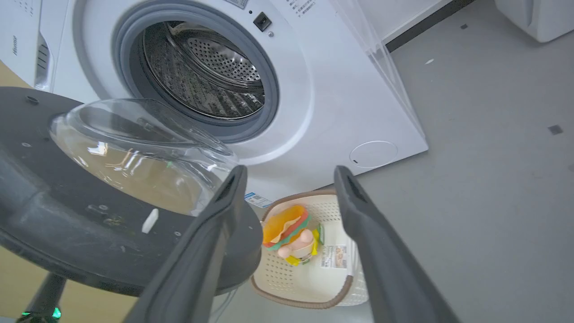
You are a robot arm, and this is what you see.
1. Along the viewing direction, how far away is the surface at <293, 268>?
Approx. 25.1 in
2. In this picture, how far from the camera is the surface at <528, 157>?
Approx. 15.8 in
3. delta depth the surface at <289, 149> vs the surface at <45, 203>?
Approx. 15.7 in
